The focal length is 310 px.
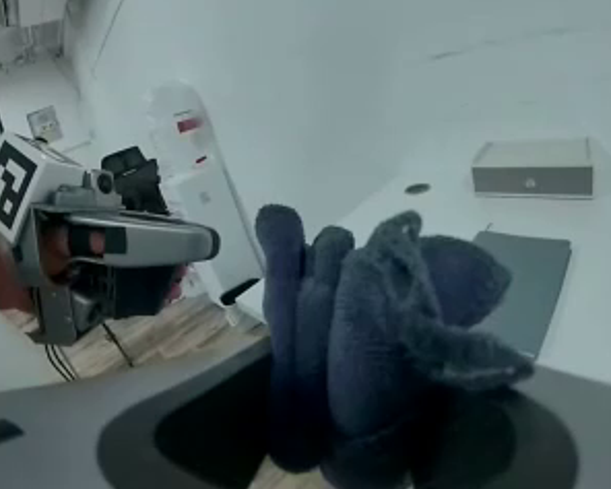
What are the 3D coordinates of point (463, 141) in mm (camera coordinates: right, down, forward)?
(414, -262, 720)

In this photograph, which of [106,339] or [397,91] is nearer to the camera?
[397,91]

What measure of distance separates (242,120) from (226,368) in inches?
54.80

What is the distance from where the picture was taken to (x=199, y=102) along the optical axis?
1492 mm

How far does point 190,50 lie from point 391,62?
3.672 ft

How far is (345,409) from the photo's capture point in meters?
0.087

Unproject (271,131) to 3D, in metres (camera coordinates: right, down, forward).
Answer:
(-0.147, -0.464, 1.227)

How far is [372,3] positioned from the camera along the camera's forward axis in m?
0.672

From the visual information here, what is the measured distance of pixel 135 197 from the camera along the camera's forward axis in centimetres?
210.6

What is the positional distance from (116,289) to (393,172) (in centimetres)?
85.4

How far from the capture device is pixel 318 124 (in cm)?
103.4

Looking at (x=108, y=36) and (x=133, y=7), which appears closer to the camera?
(x=133, y=7)

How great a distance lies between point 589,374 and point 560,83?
60.8 centimetres

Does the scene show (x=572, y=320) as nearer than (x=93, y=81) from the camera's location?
Yes

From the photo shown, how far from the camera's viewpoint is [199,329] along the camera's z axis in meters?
1.843

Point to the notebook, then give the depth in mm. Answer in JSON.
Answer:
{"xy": [527, 273], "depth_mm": 358}

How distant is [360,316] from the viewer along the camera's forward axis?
84 mm

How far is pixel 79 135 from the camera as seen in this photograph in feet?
11.874
